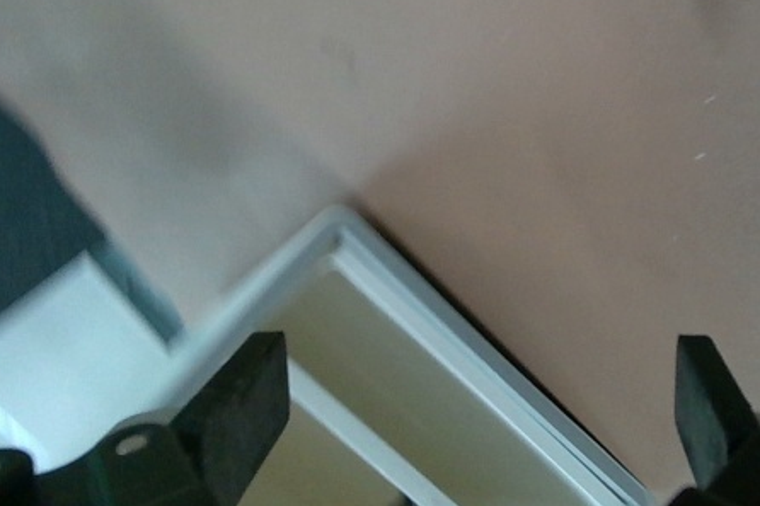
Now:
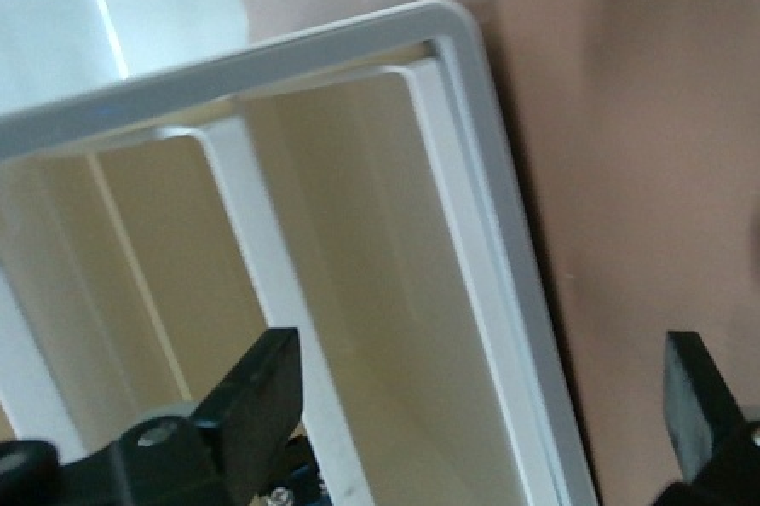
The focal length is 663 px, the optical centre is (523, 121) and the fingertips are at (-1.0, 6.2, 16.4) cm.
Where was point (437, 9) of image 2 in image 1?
[330, 216]
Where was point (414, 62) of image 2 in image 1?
[335, 252]
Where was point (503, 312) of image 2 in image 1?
[478, 370]
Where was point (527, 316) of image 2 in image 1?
[491, 363]
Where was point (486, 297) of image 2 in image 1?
[462, 367]
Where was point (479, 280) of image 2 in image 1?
[452, 359]
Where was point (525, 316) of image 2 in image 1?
[491, 364]
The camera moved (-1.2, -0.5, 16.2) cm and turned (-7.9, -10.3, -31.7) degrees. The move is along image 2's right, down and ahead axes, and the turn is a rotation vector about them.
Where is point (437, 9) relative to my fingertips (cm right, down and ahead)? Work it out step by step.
In image 1: (330, 216)
Lens distortion: small
With the camera's turn undone = (330, 216) rotated by (7.9, 10.3, 31.7) degrees = (453, 47)
Shift in y = 47 - 9 = 38 px
Pixels from centre = 47 - 121 = -74 px
Depth = (focal length * move down - pixels from centre * move ahead) / shift = (663 * (-0.5) - (-74) * 16.2) / 38 = (-331.5 - (-1198.8)) / 38 = 867.3 / 38 = 22.8 cm
Right of the camera = (x - centre x) * depth / focal length = (437 - 523) * 22.8 / 663 = -3.0 cm
Down from the camera = (y - centre y) * depth / focal length = (9 - 121) * 22.8 / 663 = -3.9 cm
From the fingertips = (right, down, depth) - fingertips = (-3.0, -3.9, 22.8) - (-1.0, 6.2, 16.4) = (-2.0, -10.1, 6.4) cm
Between the fingers? no
